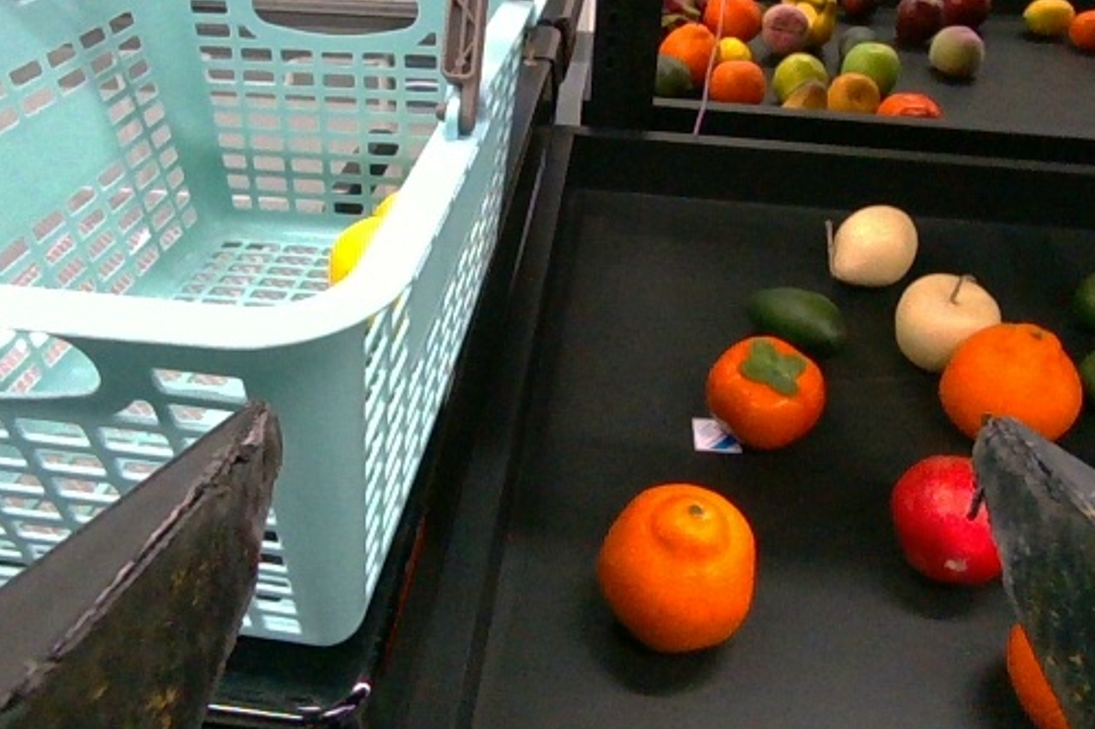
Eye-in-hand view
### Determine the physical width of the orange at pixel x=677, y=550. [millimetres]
91 millimetres.

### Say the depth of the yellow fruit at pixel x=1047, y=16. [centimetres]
154.6 centimetres.

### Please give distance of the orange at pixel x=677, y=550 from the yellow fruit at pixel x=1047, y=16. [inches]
57.7 inches.

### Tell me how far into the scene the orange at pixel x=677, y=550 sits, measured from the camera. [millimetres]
484 millimetres.

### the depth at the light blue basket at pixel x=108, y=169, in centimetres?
50.4 centimetres.

